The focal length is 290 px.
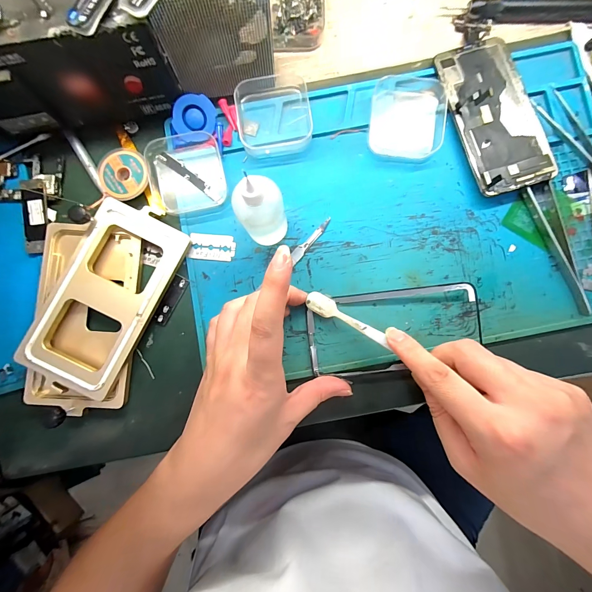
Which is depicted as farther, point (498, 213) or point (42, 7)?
point (498, 213)

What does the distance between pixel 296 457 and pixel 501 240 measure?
13.52 inches

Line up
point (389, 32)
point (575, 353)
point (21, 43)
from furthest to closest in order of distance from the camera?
point (389, 32), point (575, 353), point (21, 43)

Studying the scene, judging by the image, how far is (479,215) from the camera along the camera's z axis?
0.252 m

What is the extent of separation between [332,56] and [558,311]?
305 millimetres

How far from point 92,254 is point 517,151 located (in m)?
0.369

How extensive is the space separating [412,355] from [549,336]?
14.3cm

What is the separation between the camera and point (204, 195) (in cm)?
25.4

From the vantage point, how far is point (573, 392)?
0.168 metres

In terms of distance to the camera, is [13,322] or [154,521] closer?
[154,521]

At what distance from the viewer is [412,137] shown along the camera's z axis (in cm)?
25.6

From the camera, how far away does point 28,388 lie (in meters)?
0.234

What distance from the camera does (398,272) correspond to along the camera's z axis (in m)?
0.249

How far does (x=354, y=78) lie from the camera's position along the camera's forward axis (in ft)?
0.851

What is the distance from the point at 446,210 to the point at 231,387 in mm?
231

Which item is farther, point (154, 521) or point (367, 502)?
point (367, 502)

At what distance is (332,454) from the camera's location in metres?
0.366

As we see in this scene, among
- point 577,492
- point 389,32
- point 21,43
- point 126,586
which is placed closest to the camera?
point 577,492

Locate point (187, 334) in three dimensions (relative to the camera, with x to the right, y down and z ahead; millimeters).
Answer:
(-95, 34, 251)

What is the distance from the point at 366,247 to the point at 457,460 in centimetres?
17.0

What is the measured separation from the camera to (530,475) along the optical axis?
0.498 feet

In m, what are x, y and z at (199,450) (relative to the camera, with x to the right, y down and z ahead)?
(-0.064, 0.102, 0.190)

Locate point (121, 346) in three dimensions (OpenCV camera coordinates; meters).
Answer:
(-0.142, 0.041, 0.233)
